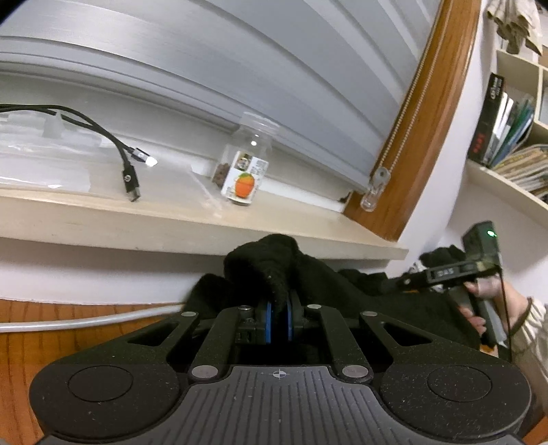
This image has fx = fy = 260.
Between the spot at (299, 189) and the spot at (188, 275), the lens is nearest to the spot at (188, 275).
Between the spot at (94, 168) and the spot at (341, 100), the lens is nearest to the spot at (94, 168).
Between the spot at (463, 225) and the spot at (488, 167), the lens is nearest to the spot at (488, 167).
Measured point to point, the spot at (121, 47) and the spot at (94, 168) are 11.2 centimetres apart.
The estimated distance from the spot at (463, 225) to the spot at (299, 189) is 85.2 centimetres.
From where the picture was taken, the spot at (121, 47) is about 14.2 centimetres away.
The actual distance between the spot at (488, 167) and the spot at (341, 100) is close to 68.0 centimetres.
